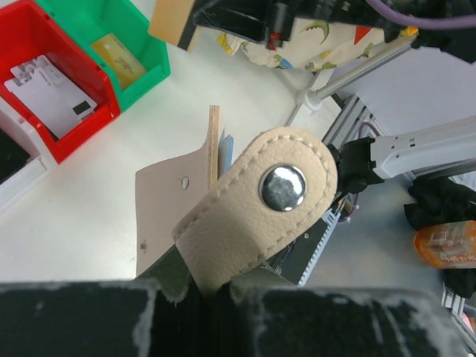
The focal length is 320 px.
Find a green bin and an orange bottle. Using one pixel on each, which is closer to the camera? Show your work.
Green bin: at (91, 18), depth ≈ 52.7 cm
Orange bottle: at (461, 245), depth ≈ 70.3 cm
Depths: 52.7 < 70.3
Closer: green bin
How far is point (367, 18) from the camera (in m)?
0.288
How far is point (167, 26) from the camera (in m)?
0.346
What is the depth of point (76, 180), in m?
0.455
